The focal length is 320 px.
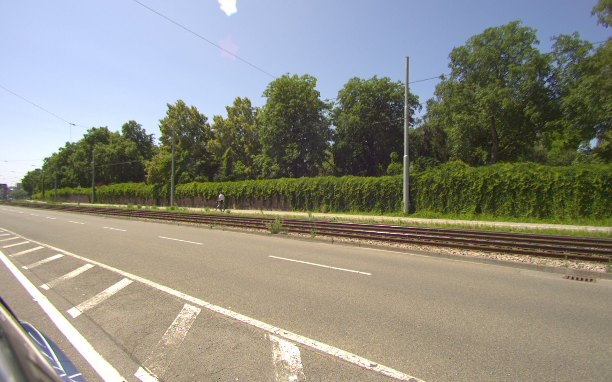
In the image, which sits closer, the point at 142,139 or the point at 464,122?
the point at 464,122

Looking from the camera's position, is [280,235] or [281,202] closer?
[280,235]

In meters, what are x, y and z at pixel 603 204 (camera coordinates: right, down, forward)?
(14.32, 0.68, 15.07)

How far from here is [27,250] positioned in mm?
8848

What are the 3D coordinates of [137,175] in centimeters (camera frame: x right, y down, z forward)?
(-3709, -322, 7186)

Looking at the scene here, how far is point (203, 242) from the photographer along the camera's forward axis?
10.8m

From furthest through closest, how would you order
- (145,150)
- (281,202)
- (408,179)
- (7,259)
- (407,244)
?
(145,150) > (281,202) > (408,179) > (407,244) > (7,259)

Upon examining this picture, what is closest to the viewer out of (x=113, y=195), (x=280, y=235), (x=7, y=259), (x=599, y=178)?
(x=7, y=259)

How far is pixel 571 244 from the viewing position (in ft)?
33.1

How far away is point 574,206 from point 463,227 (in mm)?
6175

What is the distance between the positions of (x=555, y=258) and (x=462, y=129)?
16618 millimetres

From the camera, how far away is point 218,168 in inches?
1811

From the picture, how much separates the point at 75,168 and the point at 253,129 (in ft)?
196

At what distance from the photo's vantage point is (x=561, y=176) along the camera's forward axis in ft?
52.9

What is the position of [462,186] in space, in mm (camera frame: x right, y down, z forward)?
(9705, -204, 19119)

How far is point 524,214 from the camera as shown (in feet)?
55.9

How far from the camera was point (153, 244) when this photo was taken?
32.9 ft

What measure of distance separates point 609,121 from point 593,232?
16.7m

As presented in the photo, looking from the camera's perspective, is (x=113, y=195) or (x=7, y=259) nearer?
(x=7, y=259)

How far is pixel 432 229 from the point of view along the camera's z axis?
14.4 metres

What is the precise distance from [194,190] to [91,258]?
31.7 m

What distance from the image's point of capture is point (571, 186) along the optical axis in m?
15.8

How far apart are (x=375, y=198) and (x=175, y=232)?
14160 millimetres
